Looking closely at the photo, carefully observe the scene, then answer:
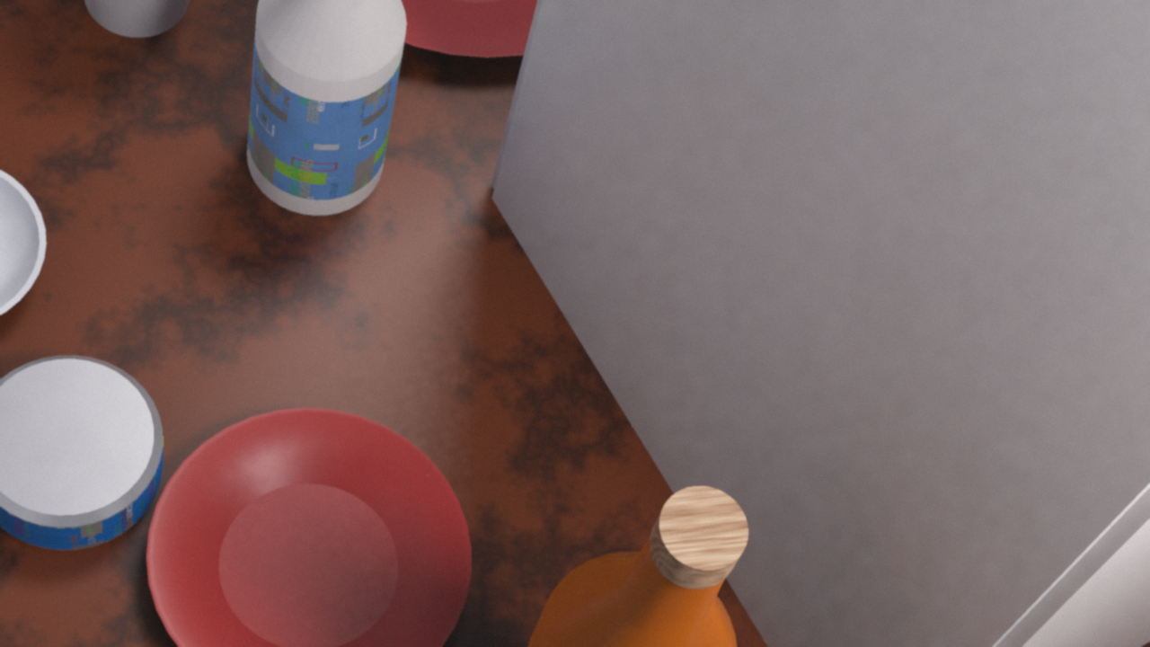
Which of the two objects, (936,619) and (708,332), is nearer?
(936,619)

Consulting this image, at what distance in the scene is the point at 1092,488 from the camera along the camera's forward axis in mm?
749

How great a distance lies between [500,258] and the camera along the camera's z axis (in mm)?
1120

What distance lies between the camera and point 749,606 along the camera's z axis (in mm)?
1046

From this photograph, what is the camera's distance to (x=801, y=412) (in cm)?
91.9

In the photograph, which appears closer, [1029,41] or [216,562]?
[1029,41]

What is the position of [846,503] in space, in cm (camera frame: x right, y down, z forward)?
(11.1, 7.4, 91.6)

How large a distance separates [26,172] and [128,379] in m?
0.144

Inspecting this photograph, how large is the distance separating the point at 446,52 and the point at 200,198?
0.147 m

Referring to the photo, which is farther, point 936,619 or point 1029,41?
point 936,619

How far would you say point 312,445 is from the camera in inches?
41.02

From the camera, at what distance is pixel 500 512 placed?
105.5 centimetres

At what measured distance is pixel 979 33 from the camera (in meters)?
0.705

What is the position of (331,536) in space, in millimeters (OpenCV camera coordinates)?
(-112, 98, 1031)

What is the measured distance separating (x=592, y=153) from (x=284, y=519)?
22.1 cm

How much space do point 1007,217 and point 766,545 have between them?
30.7 cm

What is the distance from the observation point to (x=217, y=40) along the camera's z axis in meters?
1.152
